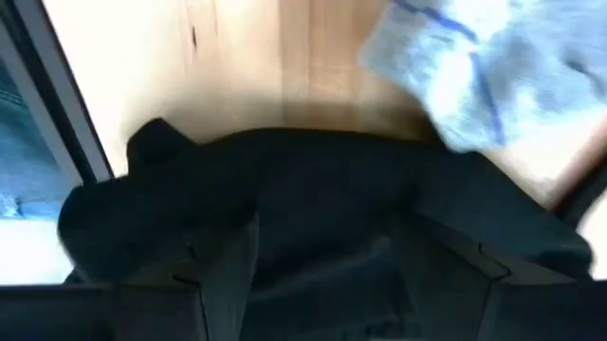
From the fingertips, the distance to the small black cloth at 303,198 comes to 13 millimeters.
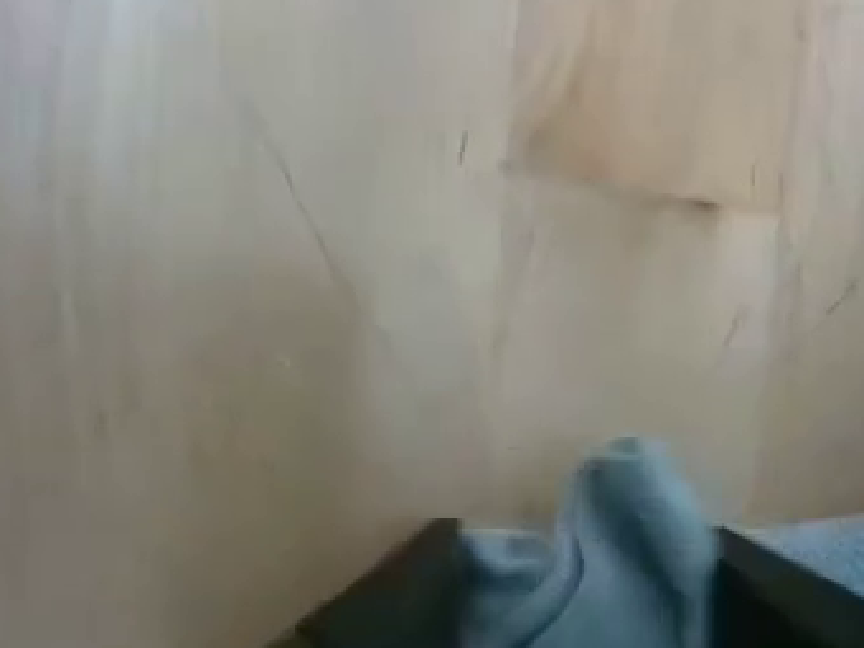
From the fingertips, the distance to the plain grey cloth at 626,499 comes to 10 millimeters.
